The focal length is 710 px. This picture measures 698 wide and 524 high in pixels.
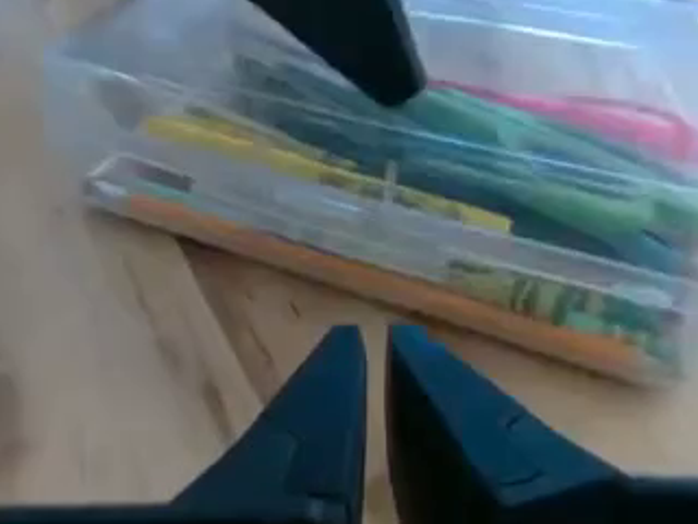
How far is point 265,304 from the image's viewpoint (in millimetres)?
225

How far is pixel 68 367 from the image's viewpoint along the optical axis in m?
0.208

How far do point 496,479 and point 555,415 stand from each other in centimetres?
13.9

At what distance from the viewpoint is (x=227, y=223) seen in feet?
0.757

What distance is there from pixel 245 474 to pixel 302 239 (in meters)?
0.162

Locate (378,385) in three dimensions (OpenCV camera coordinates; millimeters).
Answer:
(8, 34, 198)

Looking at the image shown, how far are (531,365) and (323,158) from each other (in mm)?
86

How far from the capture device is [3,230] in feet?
0.835

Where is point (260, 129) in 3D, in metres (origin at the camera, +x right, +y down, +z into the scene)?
(-0.029, -0.042, 0.224)

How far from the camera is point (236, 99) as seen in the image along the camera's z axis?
233 millimetres

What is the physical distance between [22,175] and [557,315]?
0.212 meters

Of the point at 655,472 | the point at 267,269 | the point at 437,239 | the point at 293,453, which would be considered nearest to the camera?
the point at 293,453

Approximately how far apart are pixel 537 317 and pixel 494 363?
1.8cm

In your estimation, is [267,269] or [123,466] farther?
[267,269]

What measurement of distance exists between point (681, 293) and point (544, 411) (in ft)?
0.157

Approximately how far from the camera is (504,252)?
0.202m

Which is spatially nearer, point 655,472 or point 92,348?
point 655,472

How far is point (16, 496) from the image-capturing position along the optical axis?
0.178 meters

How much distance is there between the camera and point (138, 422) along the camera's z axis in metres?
0.194

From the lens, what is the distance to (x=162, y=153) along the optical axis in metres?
0.233

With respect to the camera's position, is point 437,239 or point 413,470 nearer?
point 413,470

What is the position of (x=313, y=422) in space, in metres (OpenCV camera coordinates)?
(-0.004, 0.016, 0.073)

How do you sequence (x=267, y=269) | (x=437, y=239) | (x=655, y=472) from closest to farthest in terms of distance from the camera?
1. (x=655, y=472)
2. (x=437, y=239)
3. (x=267, y=269)
